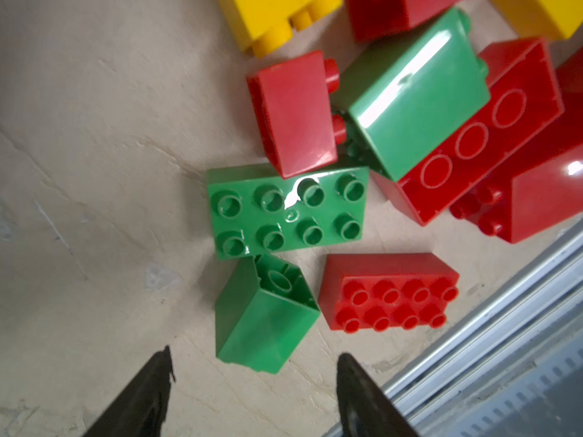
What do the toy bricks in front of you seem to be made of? Shiny, hard plastic
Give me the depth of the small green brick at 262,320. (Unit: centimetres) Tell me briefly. 11 cm, roughly.
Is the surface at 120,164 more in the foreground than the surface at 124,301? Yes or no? Yes
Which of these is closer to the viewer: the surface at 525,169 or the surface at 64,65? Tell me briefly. The surface at 64,65.
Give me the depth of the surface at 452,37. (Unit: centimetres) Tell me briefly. Depth: 9 cm.
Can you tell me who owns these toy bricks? I can't tell who owns them just from looking at the photo.
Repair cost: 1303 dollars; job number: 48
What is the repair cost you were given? The repair cost is 1303 dollars.
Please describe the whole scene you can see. Red, green and yellow toy bricks are scattered over a light, scuffed surface, mostly towards the top and right. Two dark gripper fingers reach in from the bottom edge. A pale, ridged strip runs diagonally across the lower right corner.
